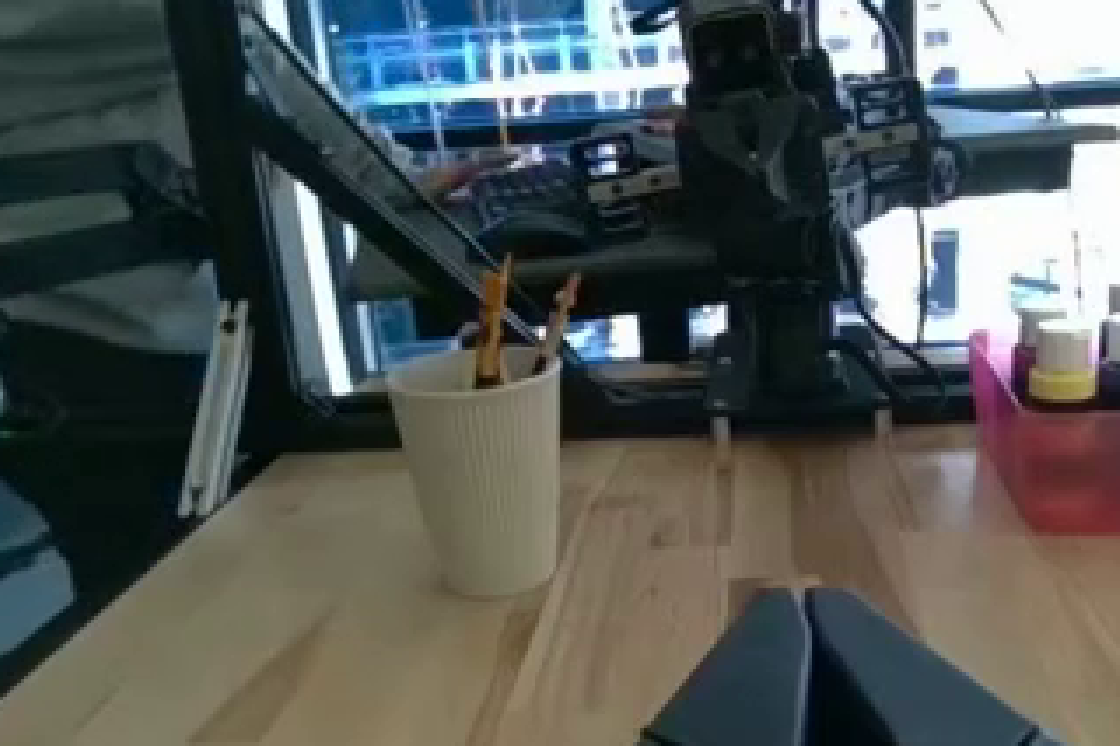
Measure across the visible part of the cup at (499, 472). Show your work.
Real span ~ 6.9 cm
Edge pixels: (411, 472), (558, 472)
Span in the image = 558 - 411 = 147 px
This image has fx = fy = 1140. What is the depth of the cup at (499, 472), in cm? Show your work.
Depth = focal length * real span / span in the image = 1140 * 6.9 / 147 = 53.5 cm
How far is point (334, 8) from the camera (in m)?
3.547
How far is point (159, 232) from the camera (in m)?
0.800
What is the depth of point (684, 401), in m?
0.761
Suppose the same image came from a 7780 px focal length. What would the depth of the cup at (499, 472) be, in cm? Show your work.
Depth = focal length * real span / span in the image = 7780 * 6.9 / 147 = 365.2 cm
